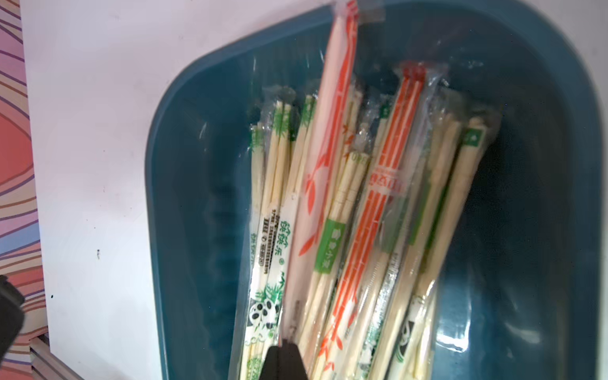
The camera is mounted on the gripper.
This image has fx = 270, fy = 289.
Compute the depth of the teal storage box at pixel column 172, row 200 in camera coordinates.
14.4 cm
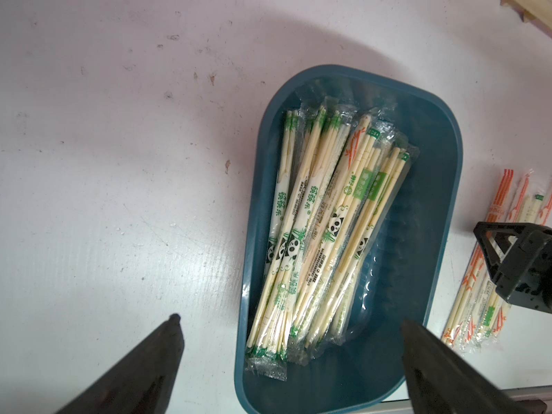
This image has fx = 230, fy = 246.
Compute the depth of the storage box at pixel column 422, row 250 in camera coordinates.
20.6 cm
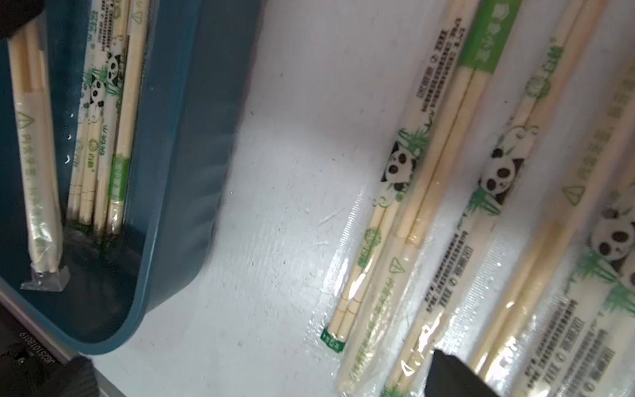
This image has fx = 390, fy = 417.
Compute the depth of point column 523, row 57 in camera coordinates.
15.4 cm
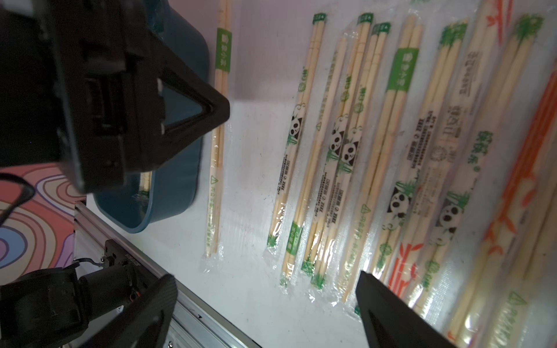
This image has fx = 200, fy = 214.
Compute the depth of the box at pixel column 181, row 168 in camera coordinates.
22.2 cm
